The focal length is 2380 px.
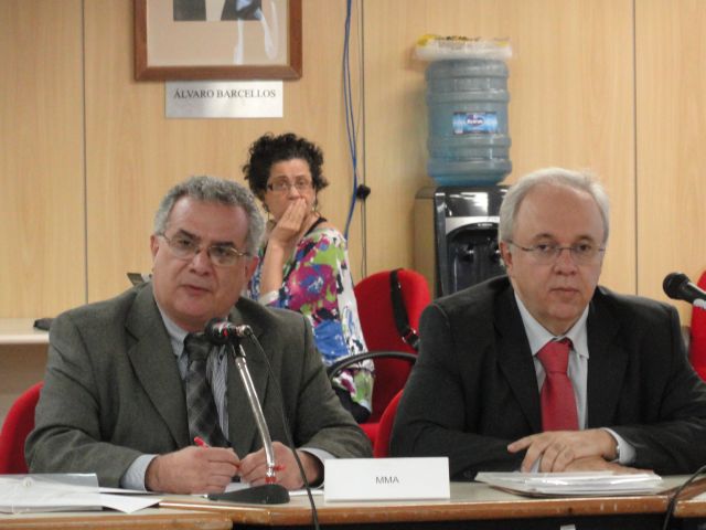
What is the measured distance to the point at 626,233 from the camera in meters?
11.2

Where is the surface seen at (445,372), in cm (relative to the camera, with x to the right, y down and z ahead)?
(20, 24, 528)

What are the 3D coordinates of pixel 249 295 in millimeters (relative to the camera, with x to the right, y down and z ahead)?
(-388, 114, 8954)

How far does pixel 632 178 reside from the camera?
11197mm

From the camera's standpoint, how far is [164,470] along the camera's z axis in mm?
4504

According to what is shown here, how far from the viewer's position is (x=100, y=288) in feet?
35.7

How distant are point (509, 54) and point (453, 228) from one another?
3.36ft

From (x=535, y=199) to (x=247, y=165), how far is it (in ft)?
14.6

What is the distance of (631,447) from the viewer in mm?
4947

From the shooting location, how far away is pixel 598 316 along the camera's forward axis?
5502 millimetres

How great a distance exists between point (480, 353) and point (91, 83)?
19.2 feet

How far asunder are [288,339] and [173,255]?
0.39 m

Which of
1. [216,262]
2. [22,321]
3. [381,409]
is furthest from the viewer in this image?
[22,321]

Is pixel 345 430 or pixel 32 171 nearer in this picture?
pixel 345 430

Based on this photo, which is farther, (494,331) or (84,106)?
(84,106)

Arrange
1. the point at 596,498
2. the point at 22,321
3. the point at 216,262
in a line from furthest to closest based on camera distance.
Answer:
1. the point at 22,321
2. the point at 216,262
3. the point at 596,498

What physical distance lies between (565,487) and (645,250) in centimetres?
723

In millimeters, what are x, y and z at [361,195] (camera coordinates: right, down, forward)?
(38, -319, 11012)

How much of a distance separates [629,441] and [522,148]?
6.23 meters

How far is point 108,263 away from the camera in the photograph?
10896 millimetres

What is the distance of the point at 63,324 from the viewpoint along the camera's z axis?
5190mm

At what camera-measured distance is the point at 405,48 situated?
1101 cm

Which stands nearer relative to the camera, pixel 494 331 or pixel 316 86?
pixel 494 331
